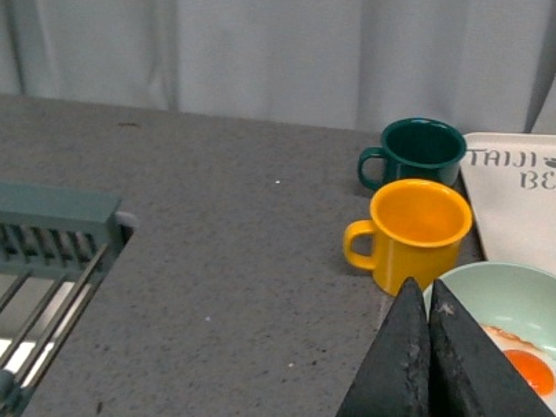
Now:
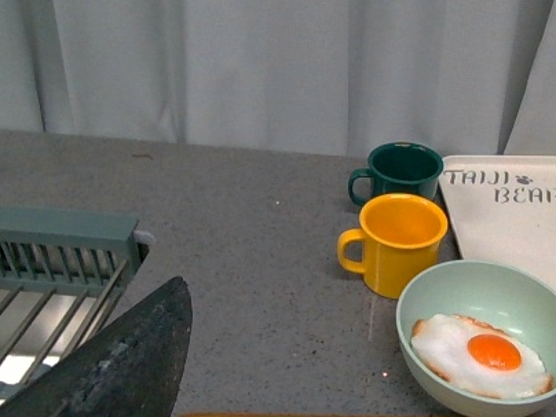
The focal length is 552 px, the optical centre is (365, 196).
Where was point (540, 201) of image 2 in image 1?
out of view
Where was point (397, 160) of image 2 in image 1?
[414, 140]
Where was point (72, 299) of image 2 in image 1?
[49, 282]
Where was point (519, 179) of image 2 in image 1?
[548, 162]
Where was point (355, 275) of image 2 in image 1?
[363, 272]
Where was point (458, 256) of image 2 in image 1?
[481, 252]
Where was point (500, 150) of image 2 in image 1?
[527, 128]
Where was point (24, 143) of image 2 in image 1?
[0, 107]
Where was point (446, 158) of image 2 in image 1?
[467, 137]
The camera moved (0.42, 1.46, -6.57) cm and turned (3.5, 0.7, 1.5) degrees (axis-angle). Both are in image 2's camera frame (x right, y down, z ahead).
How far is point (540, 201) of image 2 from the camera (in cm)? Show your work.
In image 1: out of view, so can't triangulate
Estimated depth ≈ 62.5 cm
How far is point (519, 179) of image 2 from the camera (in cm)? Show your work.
In image 1: (548, 162)
Lens distortion: small
With the camera's turn undone = (548, 162) rotated by (-3.5, -0.7, -1.5) degrees = (540, 191)
Disparity in x = 540 - 519 = 21 px
Pixels from centre = 540 - 365 = 175 px
Depth = (focal length · move right - pixels from centre · move ahead) / disparity = (552 · 0.42 - 175 · (-6.57)) / 21 = (231.84 - (-1149.75)) / 21 = 1381.59 / 21 = 65.8 cm
